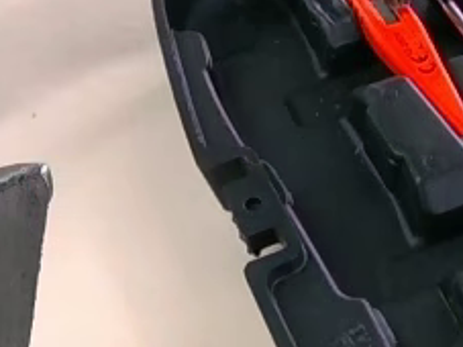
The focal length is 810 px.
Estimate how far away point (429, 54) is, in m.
0.254
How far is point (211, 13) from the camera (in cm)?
29.2
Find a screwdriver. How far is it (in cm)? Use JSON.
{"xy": [392, 29], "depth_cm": 26.1}
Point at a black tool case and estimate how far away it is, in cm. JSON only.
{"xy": [406, 274], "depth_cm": 22.0}
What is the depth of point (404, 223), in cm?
23.3
